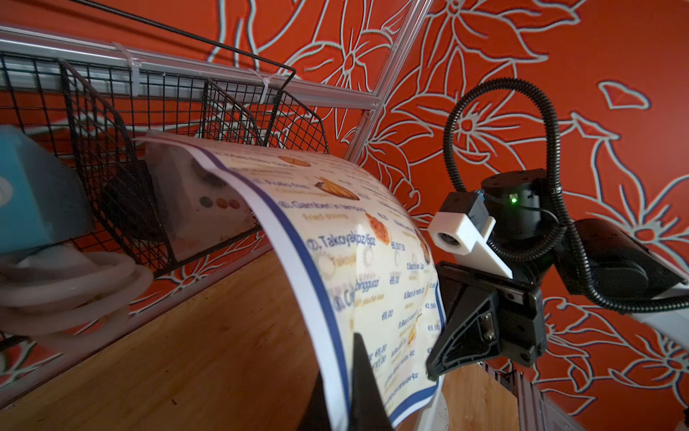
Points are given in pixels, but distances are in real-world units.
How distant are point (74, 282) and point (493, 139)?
68.7cm

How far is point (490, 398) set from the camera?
1.936 feet

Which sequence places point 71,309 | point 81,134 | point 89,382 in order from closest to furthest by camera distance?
point 71,309, point 81,134, point 89,382

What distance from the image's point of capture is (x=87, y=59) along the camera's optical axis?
0.185 meters

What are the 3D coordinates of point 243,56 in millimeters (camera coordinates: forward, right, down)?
(316, -138, -186)

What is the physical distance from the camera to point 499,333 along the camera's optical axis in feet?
0.798

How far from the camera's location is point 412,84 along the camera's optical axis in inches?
24.92

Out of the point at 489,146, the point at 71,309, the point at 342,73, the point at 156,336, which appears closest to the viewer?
the point at 71,309

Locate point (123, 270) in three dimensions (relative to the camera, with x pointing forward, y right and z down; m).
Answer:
(0.125, -0.117, 0.030)

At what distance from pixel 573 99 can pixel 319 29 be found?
0.518 m

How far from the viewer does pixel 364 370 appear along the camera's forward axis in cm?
7.4

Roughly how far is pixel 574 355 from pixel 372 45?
2.856ft

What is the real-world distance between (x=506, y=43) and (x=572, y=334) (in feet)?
2.204

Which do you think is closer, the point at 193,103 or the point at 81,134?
the point at 81,134

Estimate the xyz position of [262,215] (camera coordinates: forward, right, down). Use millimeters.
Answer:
(63, -22, 2)

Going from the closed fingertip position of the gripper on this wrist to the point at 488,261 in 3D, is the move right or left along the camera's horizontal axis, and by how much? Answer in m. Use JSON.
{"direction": "right", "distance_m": 0.139}

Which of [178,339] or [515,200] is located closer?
[515,200]

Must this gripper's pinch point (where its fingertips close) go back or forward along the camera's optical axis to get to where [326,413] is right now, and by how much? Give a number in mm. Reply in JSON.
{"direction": "back", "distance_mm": 35}

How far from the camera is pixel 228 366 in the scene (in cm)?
41.4

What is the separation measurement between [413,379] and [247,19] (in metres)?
0.398

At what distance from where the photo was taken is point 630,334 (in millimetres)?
546

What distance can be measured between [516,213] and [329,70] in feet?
1.304

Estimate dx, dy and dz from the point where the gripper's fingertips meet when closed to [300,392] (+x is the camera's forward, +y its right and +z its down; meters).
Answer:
(0.336, -0.087, 0.257)

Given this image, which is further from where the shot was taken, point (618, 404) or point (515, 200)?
point (618, 404)

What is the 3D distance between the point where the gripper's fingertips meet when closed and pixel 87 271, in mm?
131

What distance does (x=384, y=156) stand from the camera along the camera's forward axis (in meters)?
0.724

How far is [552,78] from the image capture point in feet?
1.628
